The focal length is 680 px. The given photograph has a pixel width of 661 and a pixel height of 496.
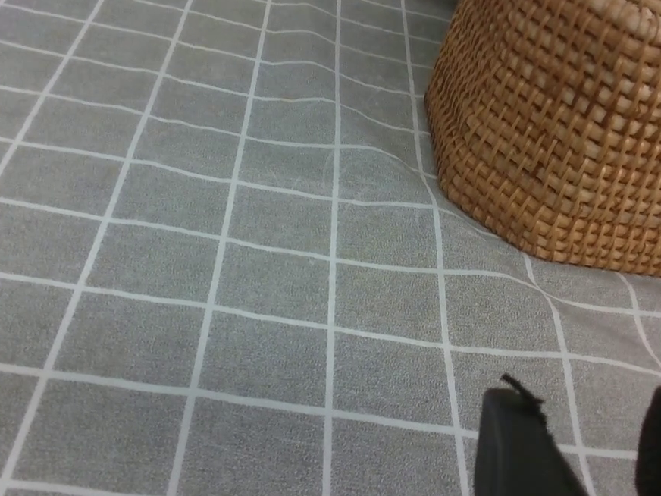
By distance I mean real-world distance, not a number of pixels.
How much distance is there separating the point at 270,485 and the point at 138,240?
0.12 m

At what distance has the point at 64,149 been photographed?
0.31 meters

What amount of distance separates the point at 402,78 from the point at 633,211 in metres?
0.17

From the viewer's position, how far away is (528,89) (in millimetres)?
301

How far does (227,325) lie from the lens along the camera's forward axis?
0.26m

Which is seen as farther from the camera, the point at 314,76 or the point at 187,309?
the point at 314,76

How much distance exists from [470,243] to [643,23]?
114 mm

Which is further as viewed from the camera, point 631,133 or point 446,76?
point 446,76

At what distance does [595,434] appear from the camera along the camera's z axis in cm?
25.9

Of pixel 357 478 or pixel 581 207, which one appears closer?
pixel 357 478

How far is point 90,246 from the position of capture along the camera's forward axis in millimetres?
268

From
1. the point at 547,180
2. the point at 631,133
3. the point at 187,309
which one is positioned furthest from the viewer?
the point at 547,180

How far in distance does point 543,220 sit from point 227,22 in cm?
23.2

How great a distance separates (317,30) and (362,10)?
55mm

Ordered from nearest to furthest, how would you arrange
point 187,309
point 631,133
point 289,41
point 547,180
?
point 187,309
point 631,133
point 547,180
point 289,41

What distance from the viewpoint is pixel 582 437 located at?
0.26 m

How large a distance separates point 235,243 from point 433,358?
0.311 feet

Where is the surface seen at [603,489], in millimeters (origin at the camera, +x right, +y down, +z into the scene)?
(96, 86, 243)

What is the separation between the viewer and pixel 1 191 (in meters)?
0.28

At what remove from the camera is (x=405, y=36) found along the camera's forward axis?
471mm

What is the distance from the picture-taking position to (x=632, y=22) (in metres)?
0.26

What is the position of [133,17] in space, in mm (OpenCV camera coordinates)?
(-115, -135, 403)

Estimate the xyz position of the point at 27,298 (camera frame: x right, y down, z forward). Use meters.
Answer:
(-0.108, 0.018, 0.244)
